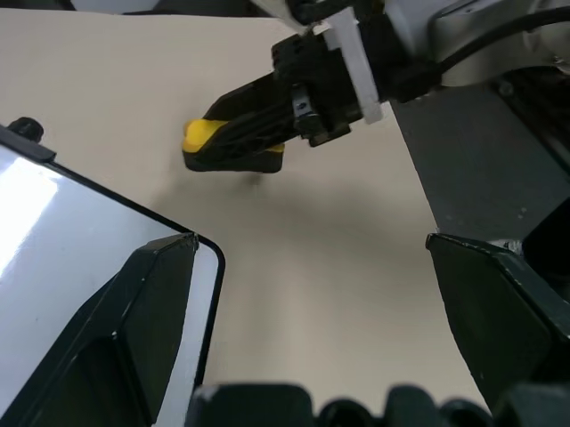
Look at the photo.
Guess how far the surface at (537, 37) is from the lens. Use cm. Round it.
Depth: 16 centimeters.
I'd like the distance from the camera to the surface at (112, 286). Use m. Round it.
Approximately 0.07 meters.
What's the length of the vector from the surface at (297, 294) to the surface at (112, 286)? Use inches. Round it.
They're about 7 inches apart.
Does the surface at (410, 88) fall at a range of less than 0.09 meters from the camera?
no
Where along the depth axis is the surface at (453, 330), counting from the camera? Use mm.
Depth: 90 millimeters.
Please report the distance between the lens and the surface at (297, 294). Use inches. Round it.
9 inches.
